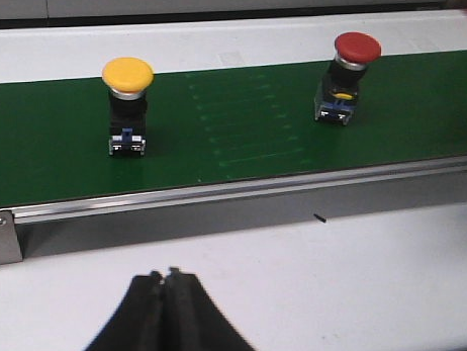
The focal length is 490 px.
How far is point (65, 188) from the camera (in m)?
0.386
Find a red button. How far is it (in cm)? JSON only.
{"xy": [357, 48], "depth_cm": 40.7}
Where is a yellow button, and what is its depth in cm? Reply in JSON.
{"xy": [127, 74], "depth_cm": 37.3}
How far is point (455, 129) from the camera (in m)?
0.462
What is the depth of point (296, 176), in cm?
41.4
